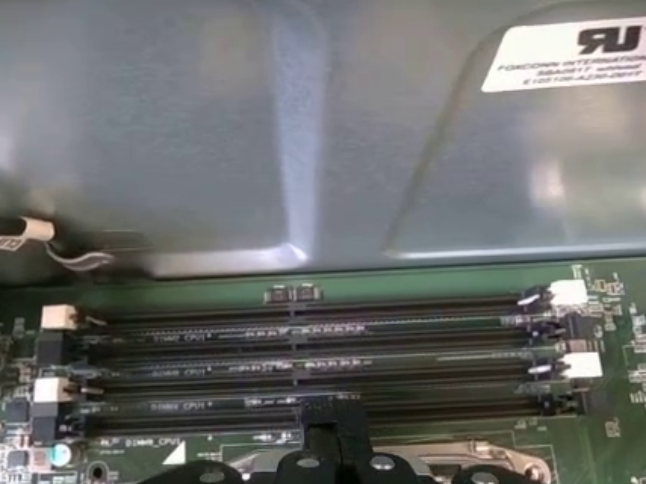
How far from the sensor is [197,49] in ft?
0.272

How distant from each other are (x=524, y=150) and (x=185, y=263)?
0.107 m

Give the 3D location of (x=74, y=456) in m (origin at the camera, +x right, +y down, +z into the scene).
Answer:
(-0.071, 0.061, 0.167)

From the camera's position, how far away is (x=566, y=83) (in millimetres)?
94

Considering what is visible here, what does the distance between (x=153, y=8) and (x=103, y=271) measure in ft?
0.400

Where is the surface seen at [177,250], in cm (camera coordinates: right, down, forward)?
(-4.3, 0.2, 17.4)

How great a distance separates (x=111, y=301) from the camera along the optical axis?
184mm

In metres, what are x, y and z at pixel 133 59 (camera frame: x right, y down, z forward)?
(-0.027, -0.026, 0.084)

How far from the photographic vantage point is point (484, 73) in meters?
0.089

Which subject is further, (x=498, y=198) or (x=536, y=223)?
(x=536, y=223)

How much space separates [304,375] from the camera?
0.179 meters

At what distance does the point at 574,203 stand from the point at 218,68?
0.323 feet

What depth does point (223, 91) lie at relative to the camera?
0.310 feet

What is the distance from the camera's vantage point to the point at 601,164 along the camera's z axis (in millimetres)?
127

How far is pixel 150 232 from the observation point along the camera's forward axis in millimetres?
158

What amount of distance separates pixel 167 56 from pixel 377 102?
0.108ft

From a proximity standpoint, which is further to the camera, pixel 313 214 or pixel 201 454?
pixel 201 454

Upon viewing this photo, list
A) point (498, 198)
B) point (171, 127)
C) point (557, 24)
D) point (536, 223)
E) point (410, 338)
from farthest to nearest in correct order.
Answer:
point (410, 338), point (536, 223), point (498, 198), point (171, 127), point (557, 24)

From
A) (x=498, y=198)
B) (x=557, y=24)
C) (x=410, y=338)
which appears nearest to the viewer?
(x=557, y=24)

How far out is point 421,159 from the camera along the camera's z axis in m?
0.117

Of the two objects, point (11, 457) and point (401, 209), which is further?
point (11, 457)

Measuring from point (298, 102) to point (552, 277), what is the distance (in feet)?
0.406

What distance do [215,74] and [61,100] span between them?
26 millimetres
